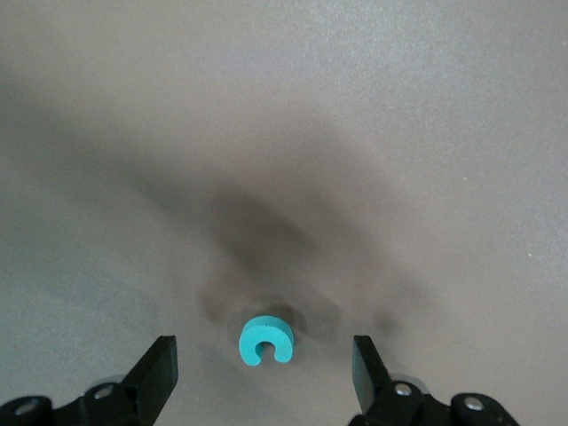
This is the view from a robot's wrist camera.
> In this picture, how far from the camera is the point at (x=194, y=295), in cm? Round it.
16 cm
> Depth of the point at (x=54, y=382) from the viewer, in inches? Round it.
7 in
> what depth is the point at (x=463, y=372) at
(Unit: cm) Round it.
16 cm
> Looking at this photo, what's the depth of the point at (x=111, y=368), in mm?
172 mm
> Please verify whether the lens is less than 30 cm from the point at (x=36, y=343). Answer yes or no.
yes
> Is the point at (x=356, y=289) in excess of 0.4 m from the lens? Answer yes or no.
no
